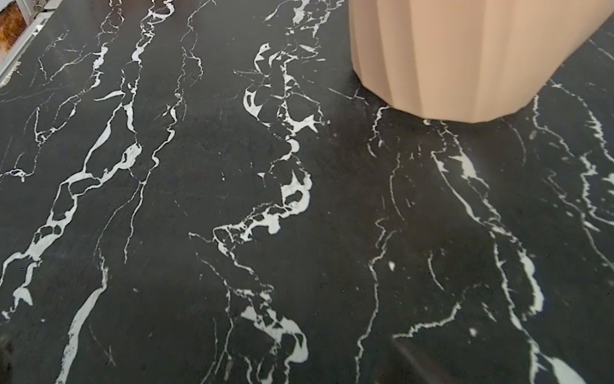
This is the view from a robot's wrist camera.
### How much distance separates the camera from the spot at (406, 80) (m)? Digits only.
0.229

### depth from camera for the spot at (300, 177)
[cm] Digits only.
22.1

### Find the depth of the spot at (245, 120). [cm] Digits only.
24.4

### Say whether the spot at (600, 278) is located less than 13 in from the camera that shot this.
yes

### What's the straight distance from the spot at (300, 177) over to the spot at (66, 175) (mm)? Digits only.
143

